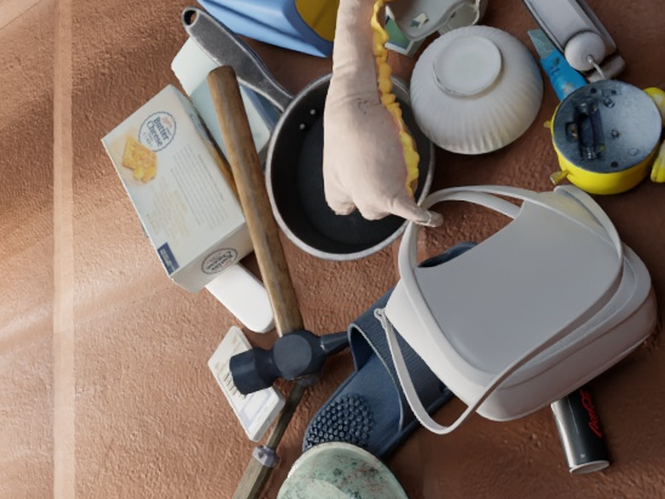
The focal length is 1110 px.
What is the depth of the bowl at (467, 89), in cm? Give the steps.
Opposite edges: (408, 89), (543, 89)
Actual span parallel to the image plane ≈ 11.8 cm
Span in pixels = 543 - 408 = 135 px
Depth = focal length · actual span / span in pixels = 1110 · 11.8 / 135 = 97.0 cm
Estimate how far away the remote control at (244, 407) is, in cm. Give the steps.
Opposite edges: (220, 342), (271, 427)
Actual span parallel to the image plane ≈ 9.8 cm
Span in pixels = √((271 - 220)² + (427 - 342)²) = 99 px
Depth = focal length · actual span / span in pixels = 1110 · 9.8 / 99 = 109.9 cm
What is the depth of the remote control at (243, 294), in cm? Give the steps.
Opposite edges: (219, 273), (273, 327)
Actual span parallel to the image plane ≈ 8.0 cm
Span in pixels = √((273 - 219)² + (327 - 273)²) = 76 px
Depth = focal length · actual span / span in pixels = 1110 · 8.0 / 76 = 116.8 cm
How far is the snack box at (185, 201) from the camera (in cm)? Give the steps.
Opposite edges: (137, 109), (224, 271)
Actual span parallel to the image plane ≈ 19.7 cm
Span in pixels = √((224 - 137)² + (271 - 109)²) = 184 px
Depth = focal length · actual span / span in pixels = 1110 · 19.7 / 184 = 118.8 cm
